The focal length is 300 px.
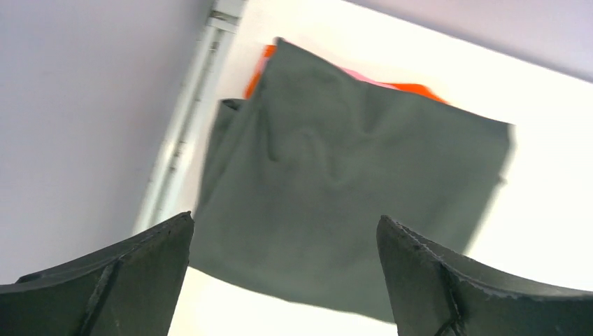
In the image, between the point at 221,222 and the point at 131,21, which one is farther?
the point at 131,21

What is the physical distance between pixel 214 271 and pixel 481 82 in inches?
12.52

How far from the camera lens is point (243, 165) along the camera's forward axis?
260 millimetres

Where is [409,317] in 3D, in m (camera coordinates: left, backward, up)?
(-0.041, -0.104, -0.053)

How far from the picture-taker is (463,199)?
245 mm

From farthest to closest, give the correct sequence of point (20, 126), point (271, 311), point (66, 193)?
point (271, 311), point (66, 193), point (20, 126)

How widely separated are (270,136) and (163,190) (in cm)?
16.5

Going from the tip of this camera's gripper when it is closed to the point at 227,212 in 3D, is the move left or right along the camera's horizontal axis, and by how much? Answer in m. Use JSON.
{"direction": "left", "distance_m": 0.049}

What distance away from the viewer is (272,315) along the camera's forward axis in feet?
1.069

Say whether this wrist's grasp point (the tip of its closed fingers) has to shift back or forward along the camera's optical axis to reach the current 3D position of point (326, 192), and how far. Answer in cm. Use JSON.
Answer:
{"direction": "forward", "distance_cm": 10.9}

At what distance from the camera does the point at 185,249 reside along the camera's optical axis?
0.450 feet

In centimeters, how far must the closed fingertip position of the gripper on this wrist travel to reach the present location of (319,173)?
11.5

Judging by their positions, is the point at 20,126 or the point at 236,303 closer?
the point at 20,126

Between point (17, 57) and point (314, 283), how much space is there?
10.71 inches

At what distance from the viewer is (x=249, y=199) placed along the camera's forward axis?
25.9cm

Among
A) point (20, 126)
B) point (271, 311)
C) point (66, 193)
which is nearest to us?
point (20, 126)

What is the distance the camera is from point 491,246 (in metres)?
0.308

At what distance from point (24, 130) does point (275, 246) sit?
21.1 centimetres

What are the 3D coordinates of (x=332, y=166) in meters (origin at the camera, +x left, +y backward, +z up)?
(-0.032, -0.258, 0.002)

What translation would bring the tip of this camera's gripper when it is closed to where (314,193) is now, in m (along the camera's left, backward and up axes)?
(-0.025, -0.110, 0.002)

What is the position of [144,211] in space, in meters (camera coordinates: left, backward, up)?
(0.180, -0.359, -0.051)

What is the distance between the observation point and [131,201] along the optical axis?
0.358 m

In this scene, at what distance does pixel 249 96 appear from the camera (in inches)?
10.29

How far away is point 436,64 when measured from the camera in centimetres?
30.6

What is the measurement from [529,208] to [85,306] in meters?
0.376

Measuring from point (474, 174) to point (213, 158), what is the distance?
221 millimetres
